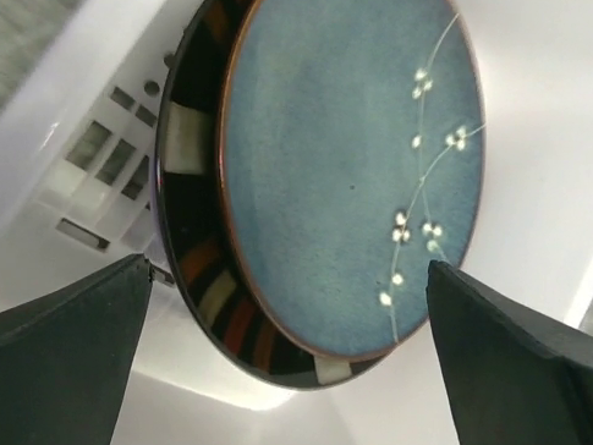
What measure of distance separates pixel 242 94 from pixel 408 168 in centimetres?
13.5

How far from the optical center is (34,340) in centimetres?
8.8

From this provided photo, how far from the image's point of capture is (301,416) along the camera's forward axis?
1.113 feet

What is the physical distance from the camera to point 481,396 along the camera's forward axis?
102 mm

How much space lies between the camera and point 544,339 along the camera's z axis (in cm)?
8.4

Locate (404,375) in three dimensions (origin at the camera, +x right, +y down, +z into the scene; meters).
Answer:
(0.069, 0.098, 0.305)

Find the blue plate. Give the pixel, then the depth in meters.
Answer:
(353, 148), 0.254 meters

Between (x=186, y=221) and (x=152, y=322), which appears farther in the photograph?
(x=152, y=322)

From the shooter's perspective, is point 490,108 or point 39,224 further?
point 490,108

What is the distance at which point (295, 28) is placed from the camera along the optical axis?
0.204m

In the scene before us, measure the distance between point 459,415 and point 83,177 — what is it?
0.202 metres

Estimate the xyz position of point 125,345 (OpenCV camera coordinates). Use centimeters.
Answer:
(-4.6, 3.3, 13.0)

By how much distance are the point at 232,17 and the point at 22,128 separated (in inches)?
4.35

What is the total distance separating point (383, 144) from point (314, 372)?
0.425 ft

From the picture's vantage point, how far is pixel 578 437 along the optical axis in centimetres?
6.6

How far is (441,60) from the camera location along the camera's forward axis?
287mm

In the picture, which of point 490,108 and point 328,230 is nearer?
point 328,230

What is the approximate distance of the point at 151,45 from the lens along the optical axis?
0.243 m
